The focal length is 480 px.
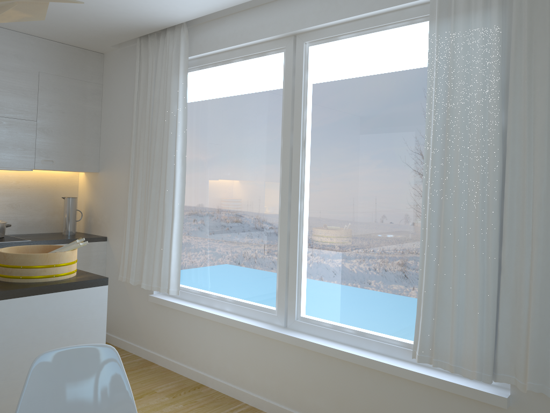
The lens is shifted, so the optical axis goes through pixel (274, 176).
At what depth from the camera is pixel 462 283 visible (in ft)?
7.24

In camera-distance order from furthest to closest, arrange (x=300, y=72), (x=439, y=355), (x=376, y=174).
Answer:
(x=300, y=72)
(x=376, y=174)
(x=439, y=355)

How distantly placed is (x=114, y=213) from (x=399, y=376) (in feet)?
9.66

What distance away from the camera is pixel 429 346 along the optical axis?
2.31 meters

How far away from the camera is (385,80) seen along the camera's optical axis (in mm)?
2731

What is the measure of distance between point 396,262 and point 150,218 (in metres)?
2.04

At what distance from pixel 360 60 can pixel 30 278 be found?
84.2 inches

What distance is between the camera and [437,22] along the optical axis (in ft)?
7.79

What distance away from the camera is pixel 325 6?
2914 mm

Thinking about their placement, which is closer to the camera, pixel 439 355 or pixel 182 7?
pixel 439 355

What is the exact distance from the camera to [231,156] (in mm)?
3533

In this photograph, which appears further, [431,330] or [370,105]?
[370,105]

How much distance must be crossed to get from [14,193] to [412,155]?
3.62 m

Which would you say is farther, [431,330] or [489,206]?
[431,330]

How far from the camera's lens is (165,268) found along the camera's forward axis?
3.68 m

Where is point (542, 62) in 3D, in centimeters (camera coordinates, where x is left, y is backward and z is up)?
(-116, -207, 49)

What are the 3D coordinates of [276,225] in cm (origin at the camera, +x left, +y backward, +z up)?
(-1, -321, -33)

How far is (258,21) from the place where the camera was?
10.8 ft

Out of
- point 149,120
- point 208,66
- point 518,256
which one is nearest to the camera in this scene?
point 518,256

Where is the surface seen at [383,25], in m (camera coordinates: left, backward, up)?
(-0.62, -2.73, 0.87)

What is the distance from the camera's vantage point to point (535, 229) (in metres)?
2.03

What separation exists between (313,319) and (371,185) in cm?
92

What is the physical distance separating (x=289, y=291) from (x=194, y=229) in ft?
3.47
